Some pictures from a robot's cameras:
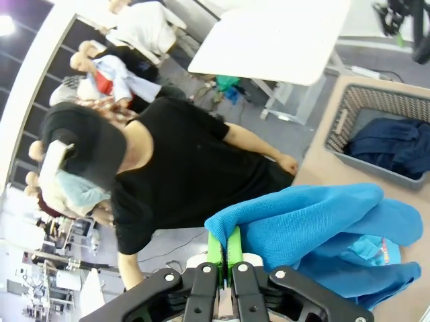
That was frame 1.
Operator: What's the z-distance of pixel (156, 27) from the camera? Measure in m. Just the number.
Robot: 2.51
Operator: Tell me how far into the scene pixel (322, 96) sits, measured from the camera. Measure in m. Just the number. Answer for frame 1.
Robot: 1.86
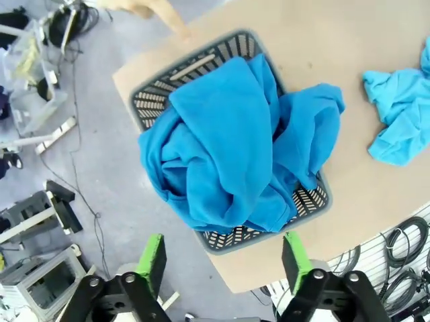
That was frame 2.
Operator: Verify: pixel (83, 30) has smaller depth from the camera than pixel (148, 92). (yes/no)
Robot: no
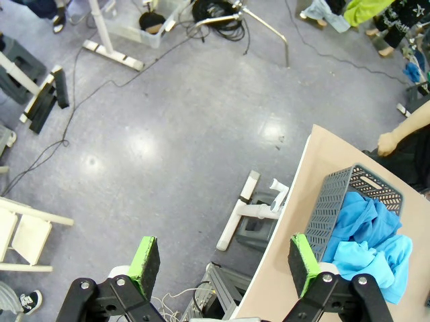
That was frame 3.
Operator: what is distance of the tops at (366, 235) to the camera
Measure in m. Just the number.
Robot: 0.43
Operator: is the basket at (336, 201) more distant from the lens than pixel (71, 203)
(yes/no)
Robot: no
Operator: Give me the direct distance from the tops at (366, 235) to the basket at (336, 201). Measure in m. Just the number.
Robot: 0.10
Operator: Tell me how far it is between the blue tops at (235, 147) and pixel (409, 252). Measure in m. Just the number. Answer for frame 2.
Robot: 0.77
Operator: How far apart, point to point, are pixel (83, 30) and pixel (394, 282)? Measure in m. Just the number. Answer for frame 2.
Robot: 2.14
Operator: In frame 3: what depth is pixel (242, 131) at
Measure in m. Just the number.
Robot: 1.51
